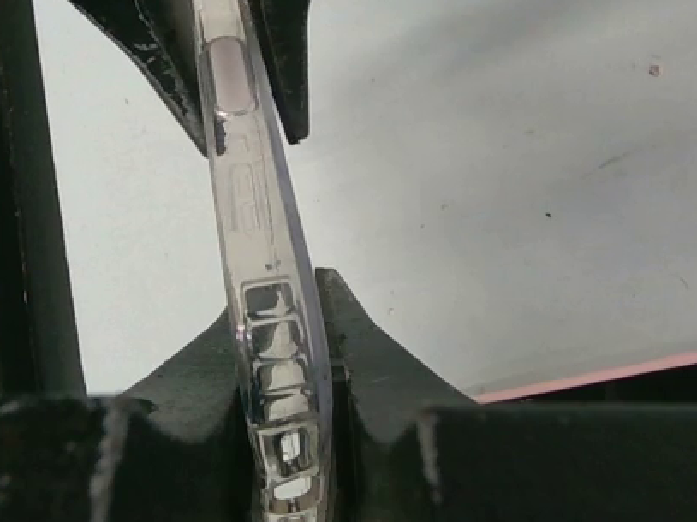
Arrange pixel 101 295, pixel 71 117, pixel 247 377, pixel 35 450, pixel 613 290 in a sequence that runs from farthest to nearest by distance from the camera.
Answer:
1. pixel 71 117
2. pixel 101 295
3. pixel 613 290
4. pixel 247 377
5. pixel 35 450

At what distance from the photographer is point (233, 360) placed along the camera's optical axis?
3.66 inches

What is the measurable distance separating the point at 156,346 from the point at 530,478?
0.839 feet

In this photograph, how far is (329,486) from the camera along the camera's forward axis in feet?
0.298

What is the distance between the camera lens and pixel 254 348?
0.088 meters

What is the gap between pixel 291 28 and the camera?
0.119m

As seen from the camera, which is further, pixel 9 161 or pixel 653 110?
pixel 9 161

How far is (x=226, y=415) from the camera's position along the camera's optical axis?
2.89 inches

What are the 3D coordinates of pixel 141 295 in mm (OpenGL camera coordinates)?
(-87, -14, -279)

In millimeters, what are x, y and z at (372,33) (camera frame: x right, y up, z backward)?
(10, 93, -269)

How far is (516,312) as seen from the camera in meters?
0.236

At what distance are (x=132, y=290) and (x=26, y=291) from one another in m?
0.061

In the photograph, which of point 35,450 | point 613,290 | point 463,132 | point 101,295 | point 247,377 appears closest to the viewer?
point 35,450

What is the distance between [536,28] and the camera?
0.250m

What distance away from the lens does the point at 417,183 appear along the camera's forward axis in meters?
0.253

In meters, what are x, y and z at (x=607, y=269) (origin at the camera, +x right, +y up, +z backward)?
(0.086, -0.003, -0.231)

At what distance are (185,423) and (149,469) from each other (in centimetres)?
2.3

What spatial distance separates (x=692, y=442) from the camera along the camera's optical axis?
0.035 metres

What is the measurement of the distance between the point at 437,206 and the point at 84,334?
0.519 ft

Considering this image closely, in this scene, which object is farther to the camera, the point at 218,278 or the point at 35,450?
the point at 218,278

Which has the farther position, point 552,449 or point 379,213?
point 379,213

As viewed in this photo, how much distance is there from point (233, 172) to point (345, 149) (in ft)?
0.535

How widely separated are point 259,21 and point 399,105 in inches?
5.84
